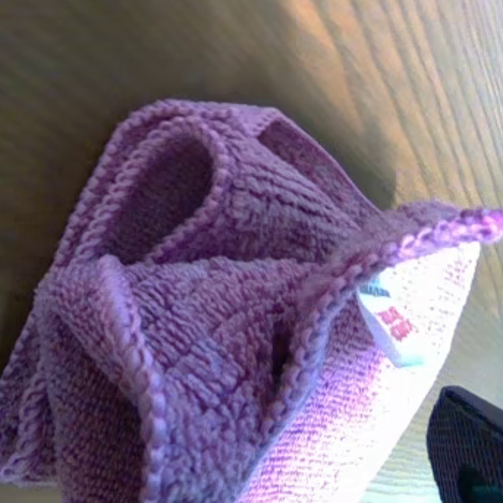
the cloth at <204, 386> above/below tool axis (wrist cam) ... up by 2.3 cm
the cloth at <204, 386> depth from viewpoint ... 6.8 cm
